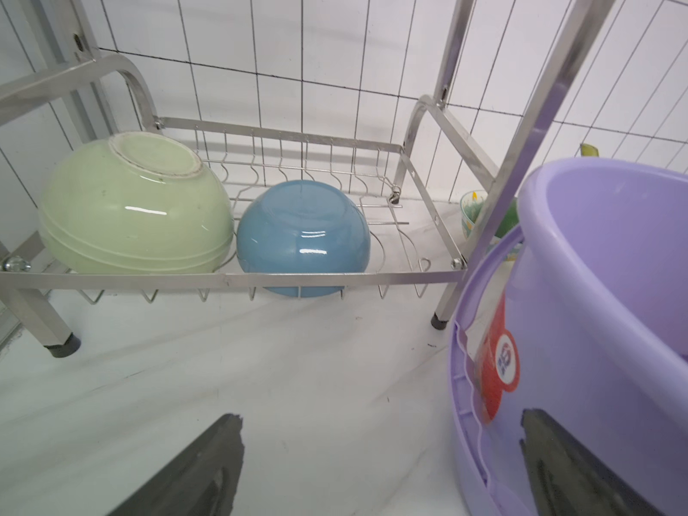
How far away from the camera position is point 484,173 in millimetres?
208

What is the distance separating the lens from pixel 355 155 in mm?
408

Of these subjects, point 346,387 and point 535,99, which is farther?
point 346,387

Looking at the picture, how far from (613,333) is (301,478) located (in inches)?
7.39

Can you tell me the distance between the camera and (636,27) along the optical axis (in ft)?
1.15

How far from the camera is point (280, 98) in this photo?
1.297 ft

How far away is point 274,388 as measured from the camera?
8.73 inches

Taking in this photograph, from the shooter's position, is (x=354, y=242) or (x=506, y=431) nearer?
(x=506, y=431)

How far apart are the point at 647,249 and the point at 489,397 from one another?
0.14 m

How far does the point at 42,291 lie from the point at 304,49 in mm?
338

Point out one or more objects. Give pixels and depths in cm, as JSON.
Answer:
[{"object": "bucket", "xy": [638, 276], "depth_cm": 16.7}]

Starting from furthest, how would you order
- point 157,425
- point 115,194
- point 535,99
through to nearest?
1. point 157,425
2. point 115,194
3. point 535,99

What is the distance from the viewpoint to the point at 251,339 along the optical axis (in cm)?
24.9

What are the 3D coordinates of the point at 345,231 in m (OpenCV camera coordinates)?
(0.003, -0.019, 0.226)

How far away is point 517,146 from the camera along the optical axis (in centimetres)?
16.8

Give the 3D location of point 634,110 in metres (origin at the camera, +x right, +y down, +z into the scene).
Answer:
(0.467, -0.222, 0.420)

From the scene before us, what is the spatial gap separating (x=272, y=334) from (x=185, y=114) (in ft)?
1.02

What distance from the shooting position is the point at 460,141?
241 mm
